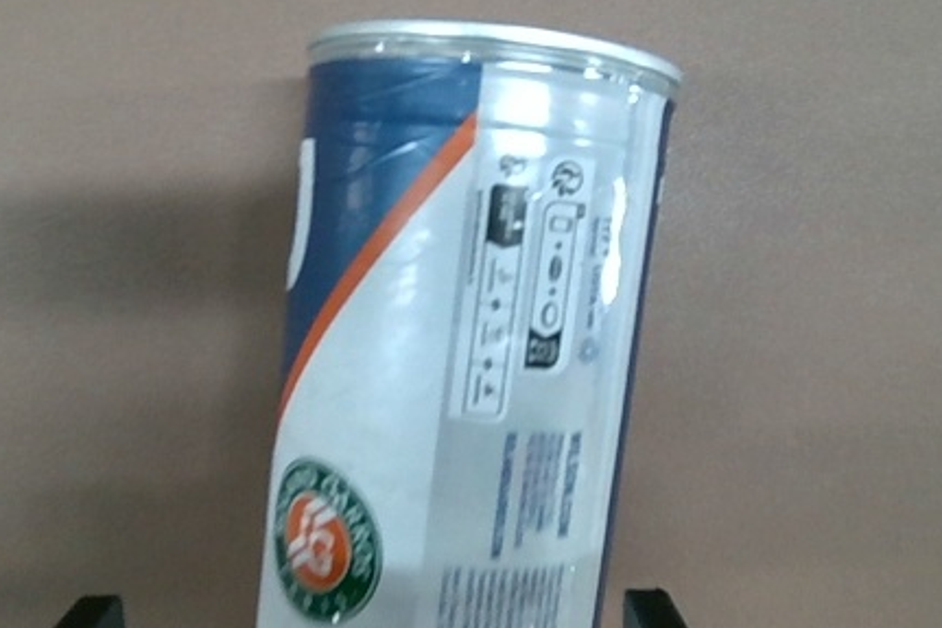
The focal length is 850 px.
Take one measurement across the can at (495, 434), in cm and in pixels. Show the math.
Real span ≈ 6.3 cm
Opposite edges: (281, 413), (620, 447)
Span in pixels = √((620 − 281)² + (447 − 413)²) = 341 px
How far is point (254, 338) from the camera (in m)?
0.215
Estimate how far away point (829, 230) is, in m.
0.216
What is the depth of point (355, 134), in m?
0.144
